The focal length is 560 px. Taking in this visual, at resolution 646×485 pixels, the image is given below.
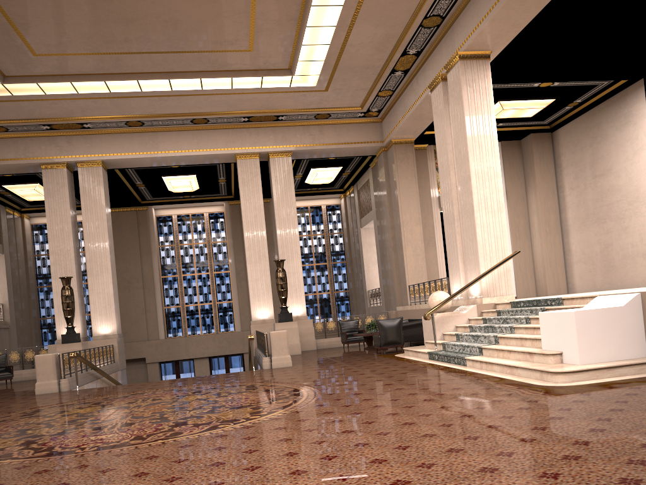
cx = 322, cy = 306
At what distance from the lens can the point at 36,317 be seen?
911 inches

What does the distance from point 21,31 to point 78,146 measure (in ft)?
17.8

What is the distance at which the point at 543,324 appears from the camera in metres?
7.51

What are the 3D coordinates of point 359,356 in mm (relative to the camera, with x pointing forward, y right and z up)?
(13192, 861, -1188)

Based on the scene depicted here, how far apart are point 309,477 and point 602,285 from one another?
615 inches

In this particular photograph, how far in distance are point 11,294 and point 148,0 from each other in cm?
1441

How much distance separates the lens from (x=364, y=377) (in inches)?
349

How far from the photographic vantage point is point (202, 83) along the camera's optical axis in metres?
14.4

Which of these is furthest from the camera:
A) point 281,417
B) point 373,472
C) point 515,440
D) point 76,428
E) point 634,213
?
point 634,213

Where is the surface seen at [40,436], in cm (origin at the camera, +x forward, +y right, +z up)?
(638, -325, -149)

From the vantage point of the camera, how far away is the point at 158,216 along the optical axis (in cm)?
2422

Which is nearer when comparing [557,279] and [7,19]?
[7,19]

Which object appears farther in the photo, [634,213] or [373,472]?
[634,213]

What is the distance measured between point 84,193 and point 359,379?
12.0m

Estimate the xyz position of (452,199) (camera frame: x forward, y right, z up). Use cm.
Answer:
(1291, 300, 249)

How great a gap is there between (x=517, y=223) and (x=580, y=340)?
42.6 ft

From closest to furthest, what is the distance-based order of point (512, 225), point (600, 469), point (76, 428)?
point (600, 469) < point (76, 428) < point (512, 225)

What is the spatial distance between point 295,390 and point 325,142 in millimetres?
11571

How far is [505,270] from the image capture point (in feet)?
39.0

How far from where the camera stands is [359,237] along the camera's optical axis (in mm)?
23318

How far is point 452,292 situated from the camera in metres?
13.4

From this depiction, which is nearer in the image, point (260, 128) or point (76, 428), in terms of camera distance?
point (76, 428)

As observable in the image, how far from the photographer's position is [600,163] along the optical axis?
1629 centimetres
